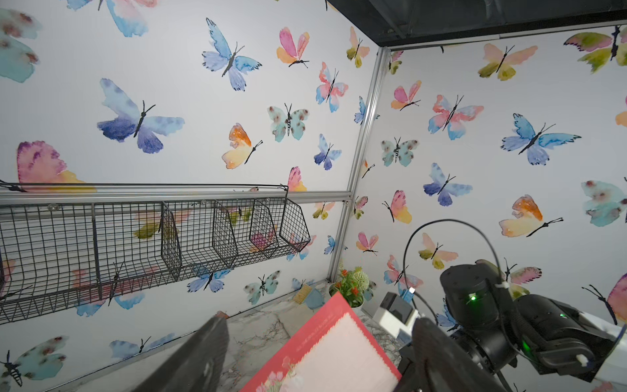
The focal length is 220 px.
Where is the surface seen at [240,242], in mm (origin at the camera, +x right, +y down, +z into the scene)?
(-212, 129, 654)

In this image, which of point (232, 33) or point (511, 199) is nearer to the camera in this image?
point (232, 33)

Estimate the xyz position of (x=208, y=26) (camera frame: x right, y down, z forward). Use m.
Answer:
(-0.218, -0.329, 0.472)

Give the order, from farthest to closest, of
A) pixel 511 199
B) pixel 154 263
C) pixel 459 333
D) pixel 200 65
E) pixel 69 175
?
pixel 511 199 > pixel 154 263 > pixel 200 65 > pixel 69 175 > pixel 459 333

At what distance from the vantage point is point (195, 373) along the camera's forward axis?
0.235 ft

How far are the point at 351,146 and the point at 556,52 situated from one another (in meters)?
0.590

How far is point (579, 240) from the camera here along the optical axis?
0.512 metres

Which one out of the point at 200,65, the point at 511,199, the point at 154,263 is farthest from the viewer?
the point at 511,199

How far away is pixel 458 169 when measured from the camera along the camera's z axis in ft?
2.264

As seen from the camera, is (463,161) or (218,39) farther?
(463,161)

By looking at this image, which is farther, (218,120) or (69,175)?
(218,120)

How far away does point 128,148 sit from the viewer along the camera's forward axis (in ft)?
1.470

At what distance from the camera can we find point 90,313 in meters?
0.484

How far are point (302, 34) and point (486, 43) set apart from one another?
523 mm

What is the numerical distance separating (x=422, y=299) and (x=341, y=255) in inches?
15.04

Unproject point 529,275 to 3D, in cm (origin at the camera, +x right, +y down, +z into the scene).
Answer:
(57.6, 20.0, 57.7)

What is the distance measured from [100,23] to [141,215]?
32.4cm

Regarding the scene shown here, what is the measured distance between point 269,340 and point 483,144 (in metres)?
0.844

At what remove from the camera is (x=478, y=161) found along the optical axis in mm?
651

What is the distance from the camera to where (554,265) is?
21.38 inches

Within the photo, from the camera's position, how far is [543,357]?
23.2cm

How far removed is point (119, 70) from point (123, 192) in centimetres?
20.9

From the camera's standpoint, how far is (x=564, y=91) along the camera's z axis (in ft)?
1.724
